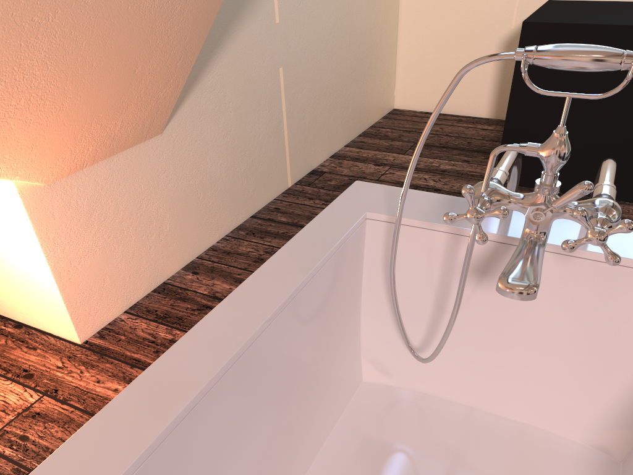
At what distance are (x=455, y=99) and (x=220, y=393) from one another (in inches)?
138

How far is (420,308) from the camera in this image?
115 cm

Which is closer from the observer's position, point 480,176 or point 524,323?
point 524,323

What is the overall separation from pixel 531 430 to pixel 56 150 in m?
1.34

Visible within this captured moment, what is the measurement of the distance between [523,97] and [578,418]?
1.89m

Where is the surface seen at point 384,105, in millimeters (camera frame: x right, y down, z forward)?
(477, -1085, 3861)

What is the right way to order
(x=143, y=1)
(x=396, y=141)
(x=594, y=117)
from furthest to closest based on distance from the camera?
(x=396, y=141) → (x=594, y=117) → (x=143, y=1)

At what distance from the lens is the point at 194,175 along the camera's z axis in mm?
2150

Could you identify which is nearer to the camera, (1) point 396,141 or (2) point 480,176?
(2) point 480,176

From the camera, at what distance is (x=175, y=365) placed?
75cm

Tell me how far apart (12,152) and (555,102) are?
223 cm

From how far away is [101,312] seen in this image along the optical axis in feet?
6.18

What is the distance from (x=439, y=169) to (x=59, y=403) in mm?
2210

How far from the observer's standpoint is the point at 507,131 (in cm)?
268

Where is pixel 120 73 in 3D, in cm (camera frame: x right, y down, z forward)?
(-51, -48, 141)

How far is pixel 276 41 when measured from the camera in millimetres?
2452

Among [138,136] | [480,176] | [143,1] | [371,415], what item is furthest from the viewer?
[480,176]

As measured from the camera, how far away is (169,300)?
204 cm

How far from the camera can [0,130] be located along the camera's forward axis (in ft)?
3.95

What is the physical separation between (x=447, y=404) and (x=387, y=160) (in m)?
2.19

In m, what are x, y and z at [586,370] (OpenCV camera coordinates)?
(0.51, 0.21, 1.04)

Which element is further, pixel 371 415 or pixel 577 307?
pixel 371 415

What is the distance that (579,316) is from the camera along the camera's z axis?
101cm
